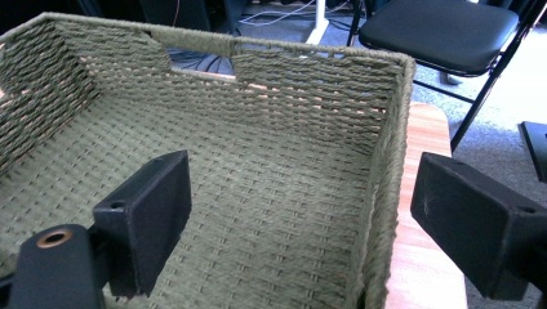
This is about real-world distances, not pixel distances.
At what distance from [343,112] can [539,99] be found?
1467 millimetres

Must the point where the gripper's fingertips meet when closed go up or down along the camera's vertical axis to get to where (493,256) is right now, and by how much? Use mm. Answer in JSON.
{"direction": "down", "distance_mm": 18}

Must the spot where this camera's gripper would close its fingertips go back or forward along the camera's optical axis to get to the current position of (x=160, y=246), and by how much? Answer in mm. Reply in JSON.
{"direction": "back", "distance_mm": 38}

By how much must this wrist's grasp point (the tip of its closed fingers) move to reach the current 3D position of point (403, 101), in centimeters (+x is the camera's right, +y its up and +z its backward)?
(7.2, 4.0, -6.1)

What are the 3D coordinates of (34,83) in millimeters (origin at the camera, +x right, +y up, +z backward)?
(-265, 79, -309)

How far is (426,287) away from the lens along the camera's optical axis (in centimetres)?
20.8

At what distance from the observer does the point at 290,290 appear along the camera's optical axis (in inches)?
8.35

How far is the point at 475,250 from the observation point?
71mm

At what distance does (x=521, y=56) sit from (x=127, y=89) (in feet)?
6.14

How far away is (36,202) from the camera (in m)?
0.28

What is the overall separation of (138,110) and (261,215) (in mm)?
231

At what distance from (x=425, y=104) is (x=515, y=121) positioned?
1136 millimetres

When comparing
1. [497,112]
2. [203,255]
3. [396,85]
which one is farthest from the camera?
[497,112]

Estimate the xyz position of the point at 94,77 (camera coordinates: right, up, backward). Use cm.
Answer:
(-23.5, 10.1, -36.7)

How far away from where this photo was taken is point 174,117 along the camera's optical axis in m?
0.35

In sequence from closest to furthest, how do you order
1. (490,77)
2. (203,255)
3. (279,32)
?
(203,255) → (490,77) → (279,32)

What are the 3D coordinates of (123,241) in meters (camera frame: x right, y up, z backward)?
(-0.034, -0.020, -0.063)

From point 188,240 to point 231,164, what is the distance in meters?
0.09

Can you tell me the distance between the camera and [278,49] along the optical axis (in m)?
0.23

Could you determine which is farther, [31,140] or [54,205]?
[31,140]

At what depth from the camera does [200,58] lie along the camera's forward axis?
1.60 meters

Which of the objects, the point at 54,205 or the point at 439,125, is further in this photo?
the point at 439,125

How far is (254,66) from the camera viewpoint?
0.840 feet

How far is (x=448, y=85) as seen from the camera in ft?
4.18

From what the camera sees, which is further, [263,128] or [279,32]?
[279,32]

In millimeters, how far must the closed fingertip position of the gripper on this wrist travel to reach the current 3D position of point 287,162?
180

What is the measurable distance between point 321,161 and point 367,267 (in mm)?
180
